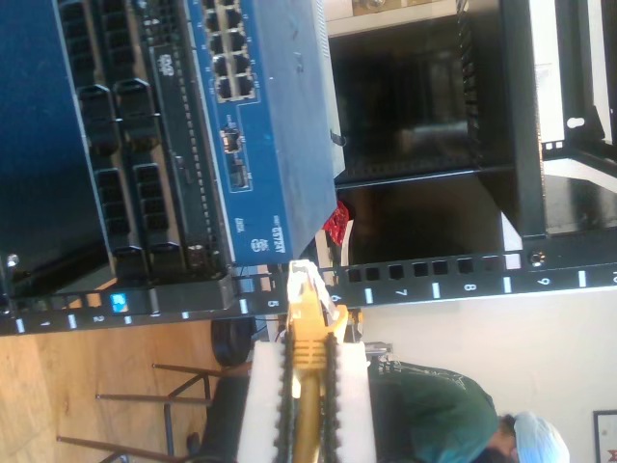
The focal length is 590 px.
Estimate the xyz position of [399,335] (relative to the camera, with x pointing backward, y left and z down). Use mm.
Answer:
(-3618, -517, 651)

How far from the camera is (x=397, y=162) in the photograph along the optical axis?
45.54 inches

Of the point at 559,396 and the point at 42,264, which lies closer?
the point at 42,264

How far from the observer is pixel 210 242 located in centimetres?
41.1

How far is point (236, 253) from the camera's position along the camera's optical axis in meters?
0.42

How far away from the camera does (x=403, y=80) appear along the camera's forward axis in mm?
1157

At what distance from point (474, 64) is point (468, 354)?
10.920ft

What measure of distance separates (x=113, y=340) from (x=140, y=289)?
1698 mm

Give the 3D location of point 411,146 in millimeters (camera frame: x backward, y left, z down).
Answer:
(-1153, -188, -163)

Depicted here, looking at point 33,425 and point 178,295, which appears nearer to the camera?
point 178,295

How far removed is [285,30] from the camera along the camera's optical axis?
1.517ft

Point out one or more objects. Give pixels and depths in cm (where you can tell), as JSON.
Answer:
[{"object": "person", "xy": [453, 415], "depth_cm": 175.8}, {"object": "clear plug", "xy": [303, 282]}, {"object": "numbered rack rail", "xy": [433, 284], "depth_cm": 39.8}, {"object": "cable", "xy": [309, 410]}, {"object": "blue network switch", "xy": [260, 116], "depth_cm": 39.6}]

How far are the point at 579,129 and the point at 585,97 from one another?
60 millimetres

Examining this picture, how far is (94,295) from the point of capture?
0.44 meters

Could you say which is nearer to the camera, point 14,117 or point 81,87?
point 81,87

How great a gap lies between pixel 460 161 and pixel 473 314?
2.60 meters

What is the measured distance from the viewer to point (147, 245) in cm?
41.5

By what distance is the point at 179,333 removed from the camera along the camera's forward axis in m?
2.48
